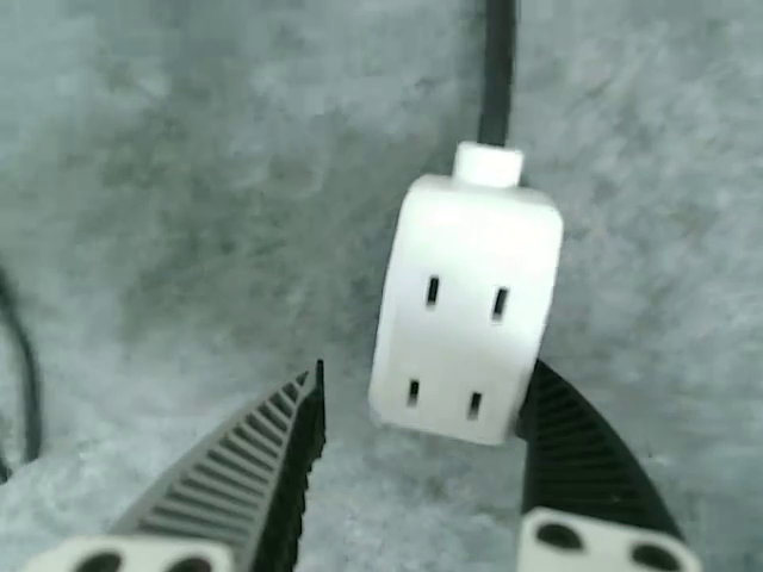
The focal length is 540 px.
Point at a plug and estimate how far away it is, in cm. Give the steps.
Position in the image: (470, 279)
Endpoints: (437, 433), (498, 147)
Size in the image = sqrt((498 - 437)**2 + (433 - 147)**2) = 292 px
Physical size ~ 5.5 cm
Depth = focal length * physical size / size in the image = 540 * 5.5 / 292 = 10.2 cm
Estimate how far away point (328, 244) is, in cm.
11.7
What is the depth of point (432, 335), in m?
0.10
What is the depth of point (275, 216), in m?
0.12
